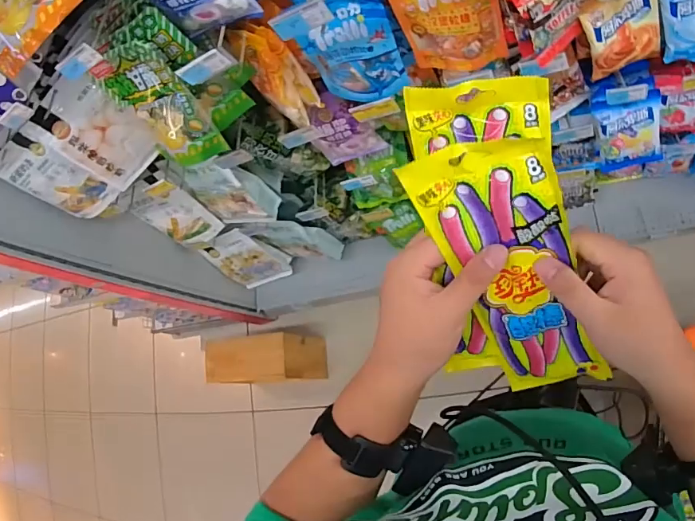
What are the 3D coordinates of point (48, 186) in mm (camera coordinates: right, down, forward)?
(-665, -165, 936)

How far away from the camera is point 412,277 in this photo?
1.138ft

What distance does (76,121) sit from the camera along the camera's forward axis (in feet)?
2.66

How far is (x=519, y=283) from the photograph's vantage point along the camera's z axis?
0.34m

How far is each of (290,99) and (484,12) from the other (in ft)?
1.18

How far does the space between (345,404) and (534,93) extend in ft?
0.87

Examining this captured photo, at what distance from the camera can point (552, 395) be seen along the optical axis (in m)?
0.55

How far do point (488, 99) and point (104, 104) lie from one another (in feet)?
2.50

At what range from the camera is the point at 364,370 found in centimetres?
36.6

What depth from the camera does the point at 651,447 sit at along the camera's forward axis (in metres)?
0.32

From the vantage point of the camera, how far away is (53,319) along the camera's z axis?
101.57 inches

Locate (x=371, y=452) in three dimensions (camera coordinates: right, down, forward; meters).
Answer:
(0.019, 0.153, 0.368)

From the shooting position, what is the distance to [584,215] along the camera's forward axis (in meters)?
1.25

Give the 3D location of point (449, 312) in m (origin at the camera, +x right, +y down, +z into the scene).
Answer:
(0.071, 0.036, 0.335)

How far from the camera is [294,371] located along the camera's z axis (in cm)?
156.2
